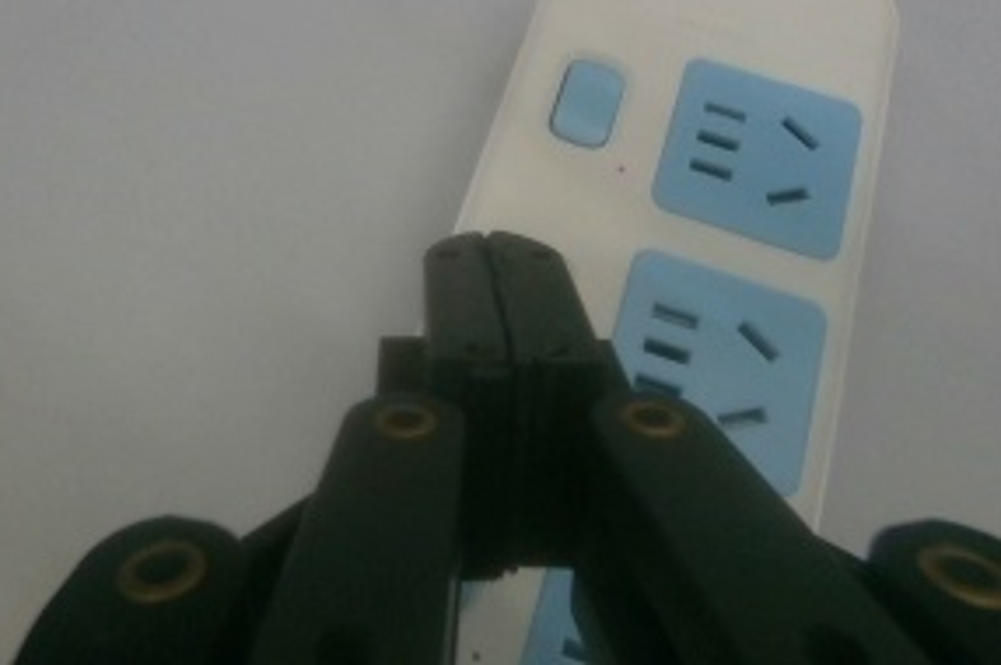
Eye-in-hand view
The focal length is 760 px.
1. distance camera the white power strip near (659, 176)
about 5.5 inches
2. How broad is the blue switch near (586, 103)?
about 0.4 inches
3. what depth is the blue switch near (586, 103) at
about 5.7 inches
4. Not the pixel distance, the real one: how far is the blue switch near (586, 103) from the white power strip near (659, 176)?
about 0.8 inches
